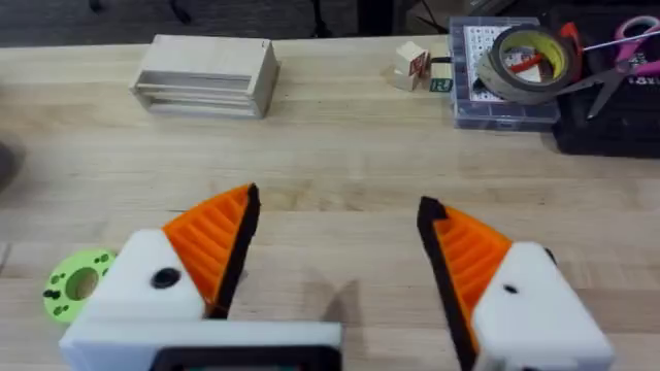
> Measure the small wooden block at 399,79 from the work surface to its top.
about 28 mm
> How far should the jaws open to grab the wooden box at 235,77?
about 117 mm
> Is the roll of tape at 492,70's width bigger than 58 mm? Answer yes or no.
yes
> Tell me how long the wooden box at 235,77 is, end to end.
about 197 mm
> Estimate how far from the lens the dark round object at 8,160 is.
about 547 mm
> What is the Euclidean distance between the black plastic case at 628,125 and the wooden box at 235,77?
about 498 mm
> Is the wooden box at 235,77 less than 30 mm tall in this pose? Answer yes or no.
no
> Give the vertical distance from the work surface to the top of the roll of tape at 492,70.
about 77 mm
